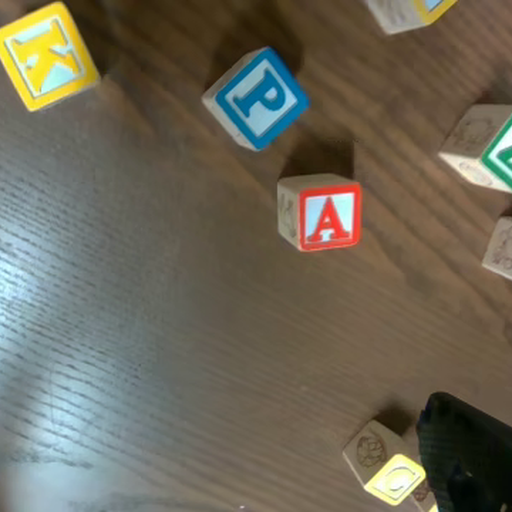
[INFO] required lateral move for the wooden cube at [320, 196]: right
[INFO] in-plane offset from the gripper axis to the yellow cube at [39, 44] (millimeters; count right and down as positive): -55, -68
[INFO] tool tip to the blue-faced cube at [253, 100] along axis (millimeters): 125
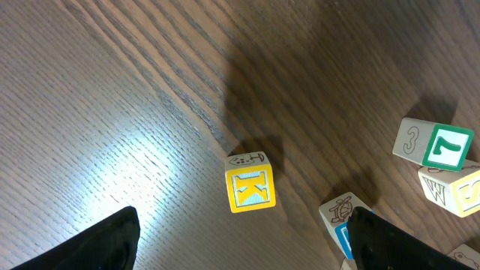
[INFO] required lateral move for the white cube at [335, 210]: right
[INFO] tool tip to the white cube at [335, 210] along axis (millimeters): 69
